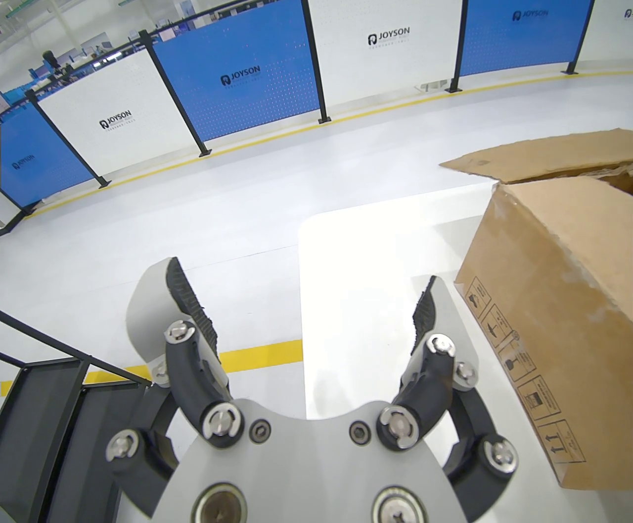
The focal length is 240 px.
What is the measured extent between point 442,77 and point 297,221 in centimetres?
246.5

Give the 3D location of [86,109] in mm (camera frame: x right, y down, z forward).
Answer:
(-2321, -1652, 2275)

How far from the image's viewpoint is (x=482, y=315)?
0.895 feet

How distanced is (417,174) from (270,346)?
1494 millimetres

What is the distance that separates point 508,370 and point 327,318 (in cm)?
21.2

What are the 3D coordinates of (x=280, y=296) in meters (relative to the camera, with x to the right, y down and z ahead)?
(-0.139, 0.154, 1.226)

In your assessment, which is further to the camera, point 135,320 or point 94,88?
point 94,88

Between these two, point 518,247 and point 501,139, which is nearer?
point 518,247

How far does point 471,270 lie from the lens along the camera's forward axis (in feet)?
0.91

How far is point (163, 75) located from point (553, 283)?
3.18m

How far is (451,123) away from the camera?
2.02 m

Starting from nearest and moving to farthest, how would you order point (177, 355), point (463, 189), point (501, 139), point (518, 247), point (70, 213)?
point (177, 355), point (518, 247), point (463, 189), point (501, 139), point (70, 213)

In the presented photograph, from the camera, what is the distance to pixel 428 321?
0.323 ft

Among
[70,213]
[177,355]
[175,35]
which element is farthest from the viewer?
[70,213]

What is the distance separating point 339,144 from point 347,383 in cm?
226.5

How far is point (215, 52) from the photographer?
2095 millimetres

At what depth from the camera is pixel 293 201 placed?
1.73m

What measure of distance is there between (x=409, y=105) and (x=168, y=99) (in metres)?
2.52

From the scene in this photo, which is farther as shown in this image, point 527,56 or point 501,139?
point 527,56

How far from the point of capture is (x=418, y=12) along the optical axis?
6.480 feet

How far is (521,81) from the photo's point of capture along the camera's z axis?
2407 mm

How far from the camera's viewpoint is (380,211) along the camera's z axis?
0.46 meters

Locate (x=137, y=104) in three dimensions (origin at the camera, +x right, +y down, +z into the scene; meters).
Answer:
(-1.775, -1.693, 2.323)
